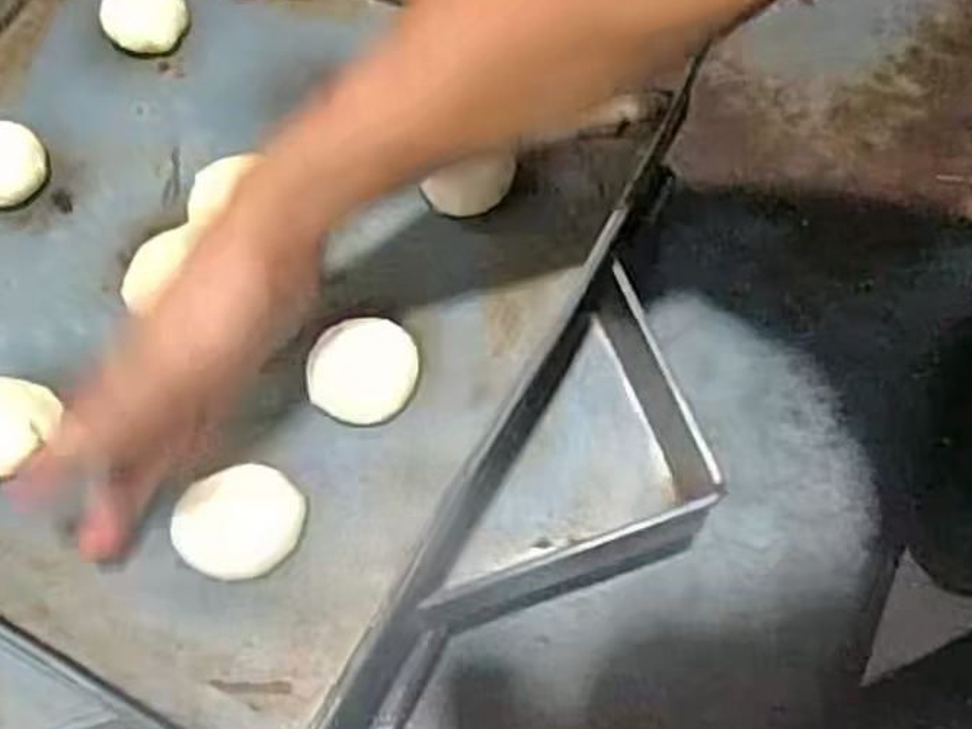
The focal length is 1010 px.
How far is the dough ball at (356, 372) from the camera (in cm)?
52.4
